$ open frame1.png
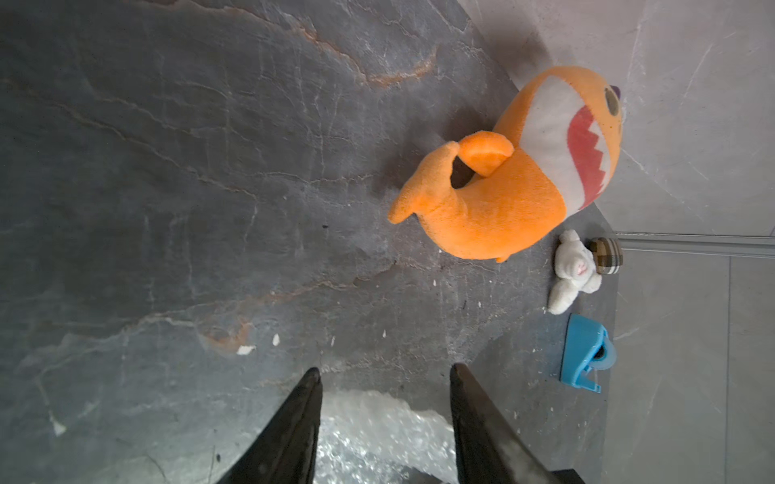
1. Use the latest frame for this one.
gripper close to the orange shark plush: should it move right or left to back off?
Left
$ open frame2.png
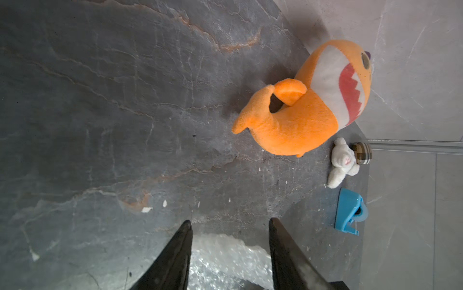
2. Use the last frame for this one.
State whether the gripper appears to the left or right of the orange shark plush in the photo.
Left
